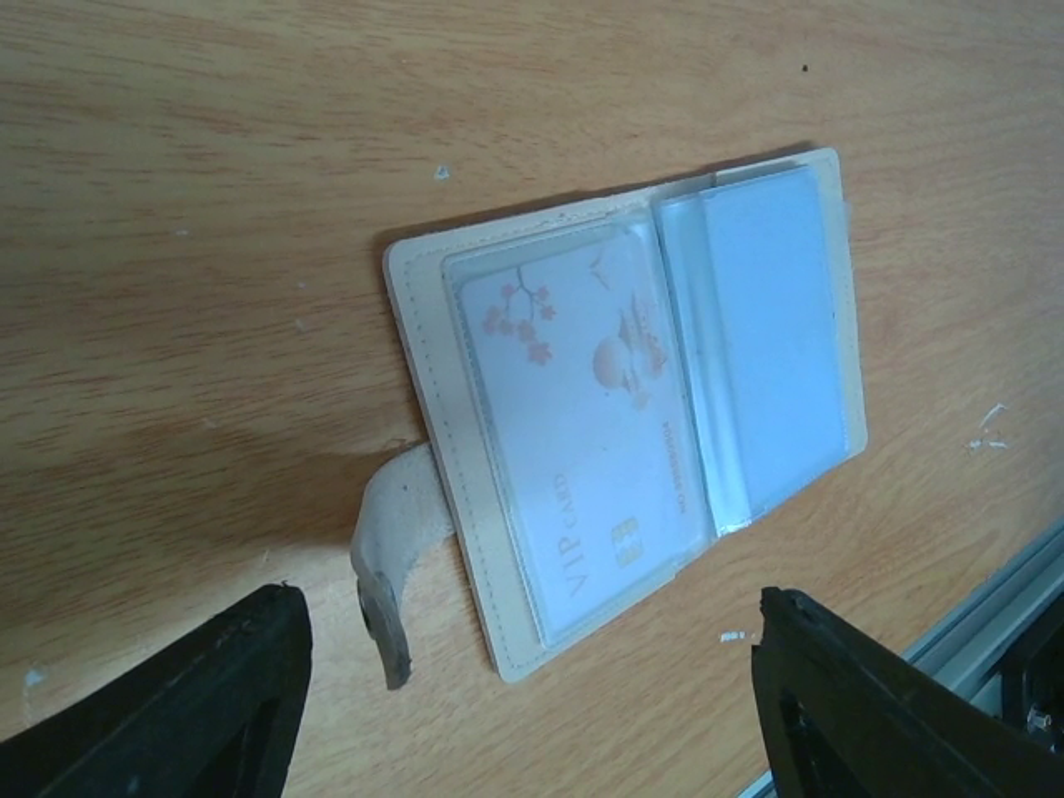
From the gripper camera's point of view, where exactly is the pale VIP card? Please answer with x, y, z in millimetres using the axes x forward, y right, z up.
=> (152, 10, 14)
